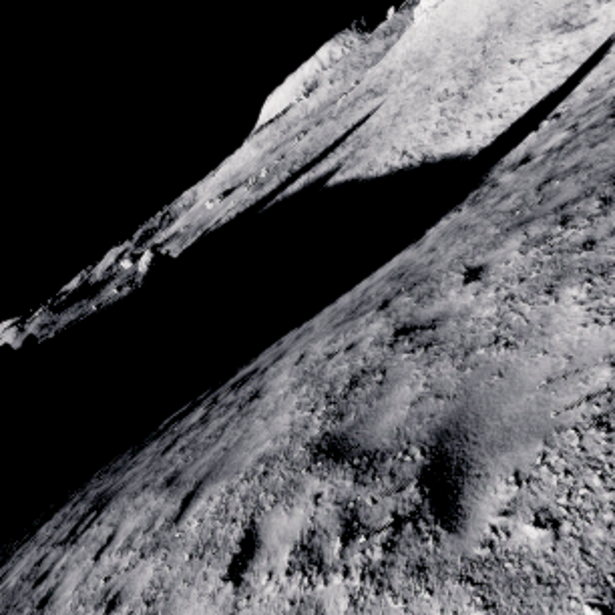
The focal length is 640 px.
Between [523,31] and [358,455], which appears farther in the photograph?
[523,31]

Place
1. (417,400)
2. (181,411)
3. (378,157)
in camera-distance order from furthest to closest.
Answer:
(378,157), (181,411), (417,400)

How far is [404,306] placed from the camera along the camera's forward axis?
338 inches

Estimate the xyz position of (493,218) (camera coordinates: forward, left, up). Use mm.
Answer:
(10398, -2961, 1488)

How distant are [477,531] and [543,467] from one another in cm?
49

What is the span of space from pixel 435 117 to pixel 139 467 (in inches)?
1654

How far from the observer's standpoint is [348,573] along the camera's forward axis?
404 cm

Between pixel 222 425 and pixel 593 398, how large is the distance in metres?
7.56

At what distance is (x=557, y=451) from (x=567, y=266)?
8.41 feet

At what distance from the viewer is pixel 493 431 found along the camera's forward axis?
4.22 m

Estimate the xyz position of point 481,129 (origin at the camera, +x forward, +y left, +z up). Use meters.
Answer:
(38.02, -10.28, 10.75)

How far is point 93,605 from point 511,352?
4957 millimetres

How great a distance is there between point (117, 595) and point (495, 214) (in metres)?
7.87

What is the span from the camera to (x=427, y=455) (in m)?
4.52

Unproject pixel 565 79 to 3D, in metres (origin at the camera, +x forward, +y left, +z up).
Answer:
(32.34, -13.01, 11.68)

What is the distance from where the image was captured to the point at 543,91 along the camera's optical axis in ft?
111

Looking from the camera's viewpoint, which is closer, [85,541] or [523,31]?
[85,541]

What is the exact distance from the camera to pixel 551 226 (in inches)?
276

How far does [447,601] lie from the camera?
3279mm

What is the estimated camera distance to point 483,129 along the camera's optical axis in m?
37.7

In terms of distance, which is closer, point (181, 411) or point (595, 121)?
point (595, 121)

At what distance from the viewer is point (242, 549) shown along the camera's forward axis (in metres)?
5.35

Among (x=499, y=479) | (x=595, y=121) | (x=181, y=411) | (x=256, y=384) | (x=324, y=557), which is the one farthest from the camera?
(x=181, y=411)
